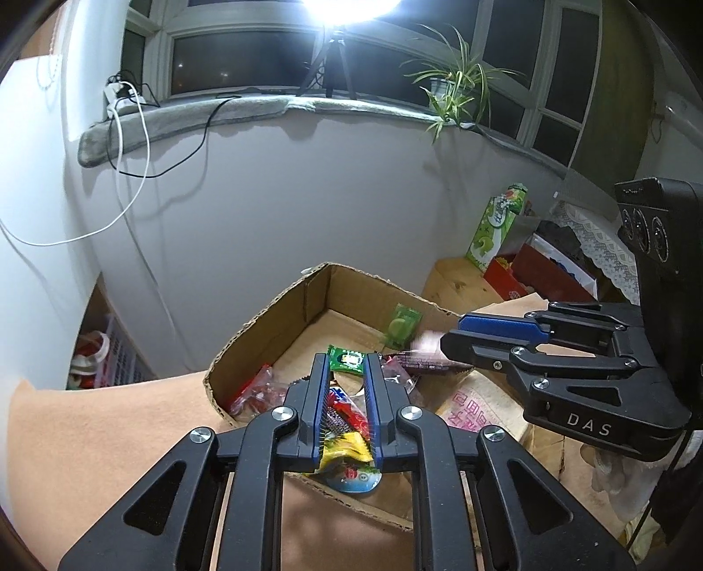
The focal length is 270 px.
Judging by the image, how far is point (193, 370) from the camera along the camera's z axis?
0.775 metres

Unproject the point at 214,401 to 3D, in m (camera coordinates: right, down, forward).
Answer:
(-0.080, 0.066, 0.140)

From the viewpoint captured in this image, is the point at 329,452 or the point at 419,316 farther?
the point at 419,316

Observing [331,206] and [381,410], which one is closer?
[381,410]

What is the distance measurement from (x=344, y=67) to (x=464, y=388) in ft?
1.965

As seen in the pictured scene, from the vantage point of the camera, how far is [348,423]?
169mm

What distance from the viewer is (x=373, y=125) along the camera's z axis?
484 millimetres

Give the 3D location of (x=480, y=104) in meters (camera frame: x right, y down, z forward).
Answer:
(0.315, -0.441, 0.463)

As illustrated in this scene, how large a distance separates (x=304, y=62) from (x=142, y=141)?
953 mm

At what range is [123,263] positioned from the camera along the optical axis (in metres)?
0.459

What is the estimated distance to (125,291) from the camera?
1.649 ft

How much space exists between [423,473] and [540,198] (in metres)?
1.174

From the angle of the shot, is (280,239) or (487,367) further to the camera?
(280,239)

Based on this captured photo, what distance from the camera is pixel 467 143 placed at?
579 mm

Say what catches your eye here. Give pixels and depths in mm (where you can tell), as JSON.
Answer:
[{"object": "tan cloth-covered tabletop", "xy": [110, 422]}, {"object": "white wall", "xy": [286, 198], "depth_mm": 532}, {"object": "spider plant", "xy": [457, 92], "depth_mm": 428}, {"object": "yellow candy", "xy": [342, 450], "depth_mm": 152}, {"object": "tripod", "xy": [327, 66], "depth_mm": 425}, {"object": "padded windowsill", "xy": [223, 113], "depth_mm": 363}]

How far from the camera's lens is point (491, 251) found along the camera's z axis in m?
0.796

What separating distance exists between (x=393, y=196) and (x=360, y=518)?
63.0 cm

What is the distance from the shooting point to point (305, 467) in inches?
2.58
